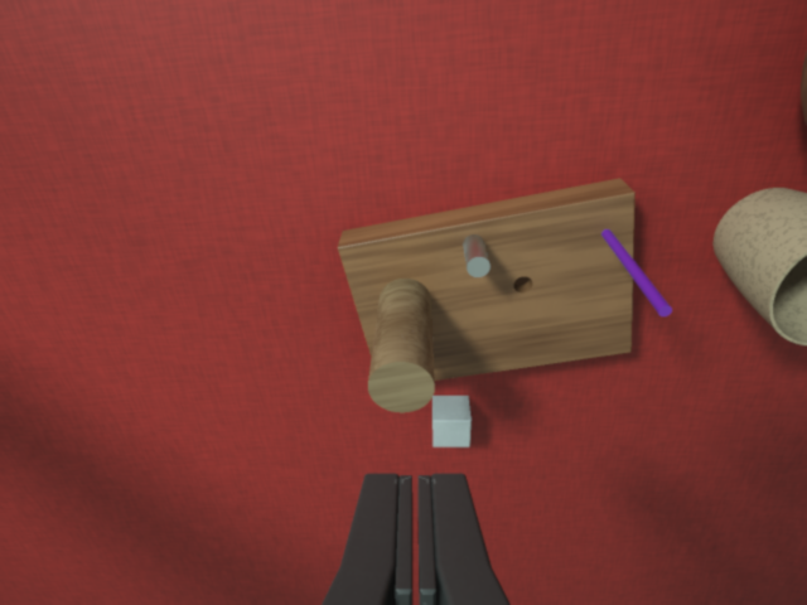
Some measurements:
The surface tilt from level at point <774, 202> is 83 degrees.
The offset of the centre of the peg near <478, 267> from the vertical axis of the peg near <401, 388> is 1.6 inches.
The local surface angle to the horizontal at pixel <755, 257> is 87 degrees.
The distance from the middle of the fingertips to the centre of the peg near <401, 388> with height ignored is 1.6 inches.
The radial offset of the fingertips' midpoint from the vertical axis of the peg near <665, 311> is 3.1 inches.
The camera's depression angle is 58 degrees.
